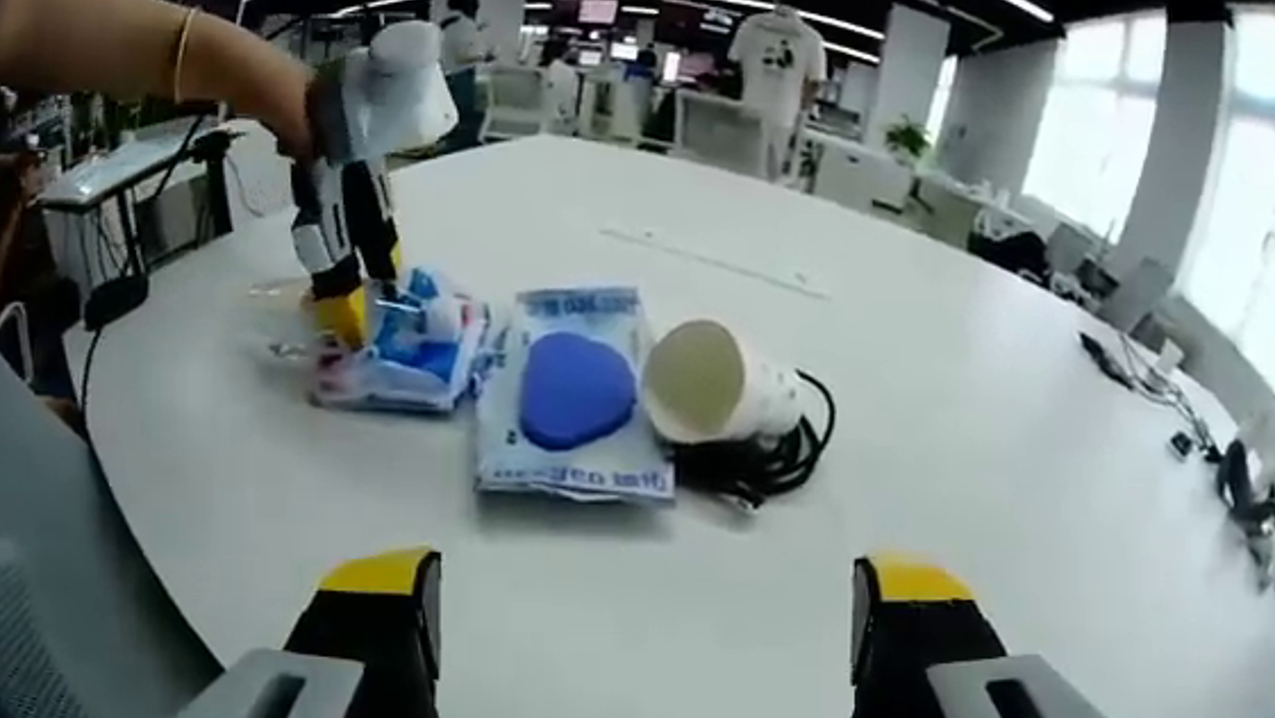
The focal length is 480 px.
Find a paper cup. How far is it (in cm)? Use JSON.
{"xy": [712, 387], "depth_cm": 25.0}
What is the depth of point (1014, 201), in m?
3.264
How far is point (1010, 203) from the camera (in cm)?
331.9
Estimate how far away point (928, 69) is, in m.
4.156
